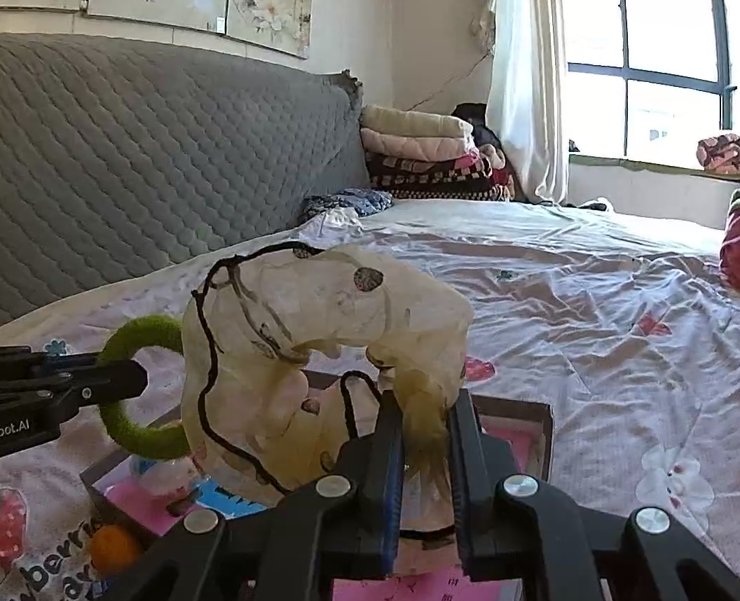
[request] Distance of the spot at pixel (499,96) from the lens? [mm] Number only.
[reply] 2356
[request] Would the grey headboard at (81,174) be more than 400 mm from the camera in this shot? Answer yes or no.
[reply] Yes
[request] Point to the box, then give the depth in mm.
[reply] (530,433), 321 mm
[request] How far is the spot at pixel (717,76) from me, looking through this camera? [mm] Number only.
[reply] 2224
